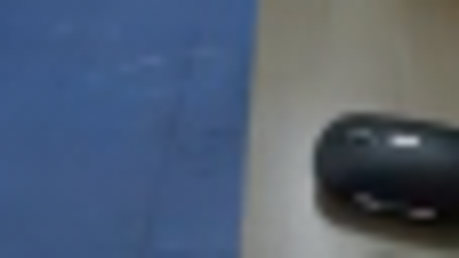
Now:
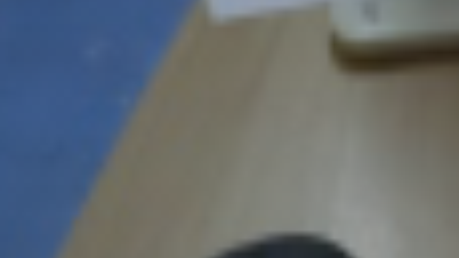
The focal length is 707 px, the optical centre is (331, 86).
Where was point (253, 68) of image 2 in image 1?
out of view
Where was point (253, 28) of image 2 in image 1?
out of view
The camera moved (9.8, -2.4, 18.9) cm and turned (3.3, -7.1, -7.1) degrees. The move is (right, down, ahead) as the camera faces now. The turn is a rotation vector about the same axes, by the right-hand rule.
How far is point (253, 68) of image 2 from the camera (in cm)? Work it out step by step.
Same point in image 1: out of view, so can't triangulate
Estimated depth ~ 32.6 cm
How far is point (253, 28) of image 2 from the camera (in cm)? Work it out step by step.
Same point in image 1: out of view, so can't triangulate
Estimated depth ~ 35.3 cm
